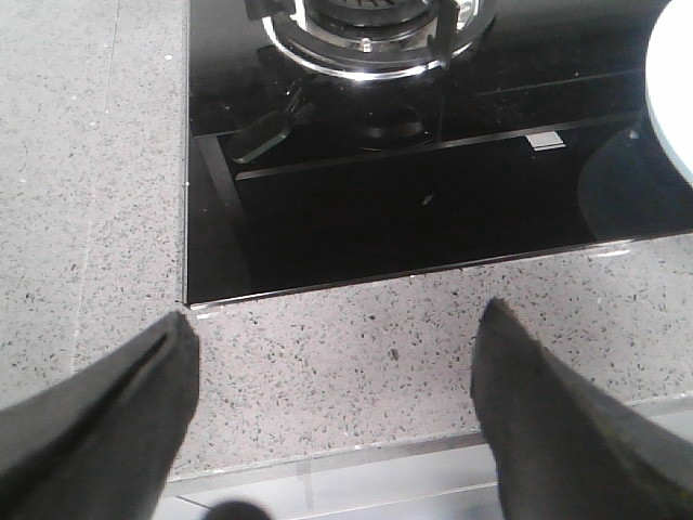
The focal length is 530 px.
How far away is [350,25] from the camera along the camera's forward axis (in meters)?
0.38

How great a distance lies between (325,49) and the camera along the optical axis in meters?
0.38

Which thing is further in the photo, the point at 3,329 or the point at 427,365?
the point at 3,329

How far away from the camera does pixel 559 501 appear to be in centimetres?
8.1

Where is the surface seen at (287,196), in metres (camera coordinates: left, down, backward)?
(0.037, -0.024, -0.330)

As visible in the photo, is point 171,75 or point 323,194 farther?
point 171,75

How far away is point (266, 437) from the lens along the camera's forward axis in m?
0.26

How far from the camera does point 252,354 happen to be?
0.28m

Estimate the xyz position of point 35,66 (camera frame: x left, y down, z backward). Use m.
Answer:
(0.241, -0.130, -0.413)

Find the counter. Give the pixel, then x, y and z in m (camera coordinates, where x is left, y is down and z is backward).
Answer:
[357, 347], at (-0.006, 0.058, -0.278)

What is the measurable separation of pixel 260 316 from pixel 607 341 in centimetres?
18.1

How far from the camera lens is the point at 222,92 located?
0.38m

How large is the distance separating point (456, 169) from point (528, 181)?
0.145ft

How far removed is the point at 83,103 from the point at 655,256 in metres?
0.39

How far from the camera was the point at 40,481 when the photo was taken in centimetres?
6.2

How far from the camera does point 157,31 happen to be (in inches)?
16.78

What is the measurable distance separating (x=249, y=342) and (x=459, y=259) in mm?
125

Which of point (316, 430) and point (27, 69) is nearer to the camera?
point (316, 430)
